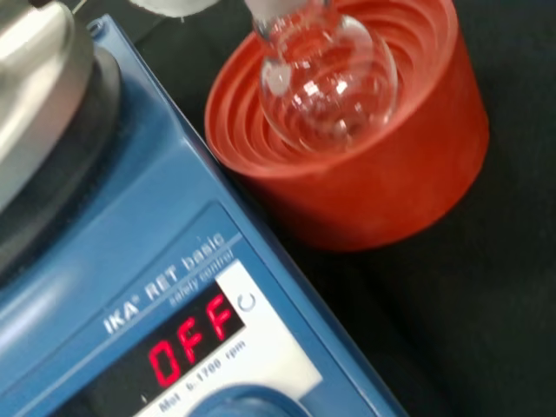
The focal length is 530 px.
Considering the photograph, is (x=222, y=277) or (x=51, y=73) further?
(x=51, y=73)

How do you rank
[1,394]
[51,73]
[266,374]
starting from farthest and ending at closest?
[51,73] > [1,394] > [266,374]

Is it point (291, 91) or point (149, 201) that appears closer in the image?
point (149, 201)

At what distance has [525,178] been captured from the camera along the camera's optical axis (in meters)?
0.18

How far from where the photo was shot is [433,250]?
0.18 metres

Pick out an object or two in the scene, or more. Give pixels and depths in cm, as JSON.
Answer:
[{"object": "red ribbed stand", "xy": [365, 165], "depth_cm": 15.5}, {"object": "flask", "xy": [326, 82], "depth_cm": 17.6}]

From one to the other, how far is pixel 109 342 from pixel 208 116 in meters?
0.09

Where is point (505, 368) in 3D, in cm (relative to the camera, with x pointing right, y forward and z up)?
(6.2, 14.7, -4.4)

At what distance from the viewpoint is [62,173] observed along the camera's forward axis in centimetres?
17.7

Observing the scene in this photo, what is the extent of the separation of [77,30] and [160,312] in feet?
0.37

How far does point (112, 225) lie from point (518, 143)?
13.8 centimetres

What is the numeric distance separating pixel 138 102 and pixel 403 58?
102 mm

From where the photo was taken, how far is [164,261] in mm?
152

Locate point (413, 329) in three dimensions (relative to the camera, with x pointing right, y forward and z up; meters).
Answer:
(0.041, 0.165, -0.037)

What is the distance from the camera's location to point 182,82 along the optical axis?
1.043 ft

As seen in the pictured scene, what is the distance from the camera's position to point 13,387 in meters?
0.15

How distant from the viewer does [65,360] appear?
151 mm

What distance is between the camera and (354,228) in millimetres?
179
